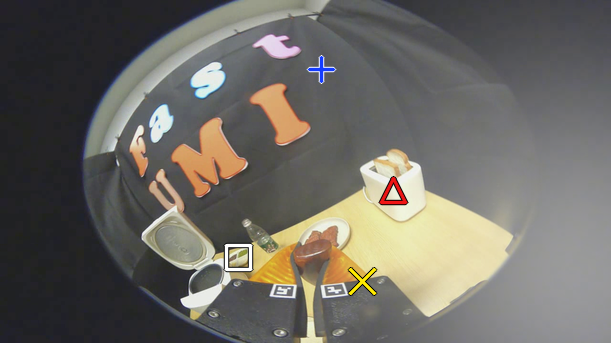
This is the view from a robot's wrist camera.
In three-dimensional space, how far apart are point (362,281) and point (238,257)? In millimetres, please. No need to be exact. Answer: 729 millimetres.
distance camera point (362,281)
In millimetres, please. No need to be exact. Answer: 61 millimetres.
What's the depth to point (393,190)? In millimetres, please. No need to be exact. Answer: 330 millimetres.
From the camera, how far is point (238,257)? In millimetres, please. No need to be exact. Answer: 576 millimetres.
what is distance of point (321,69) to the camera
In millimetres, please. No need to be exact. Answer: 517 millimetres.
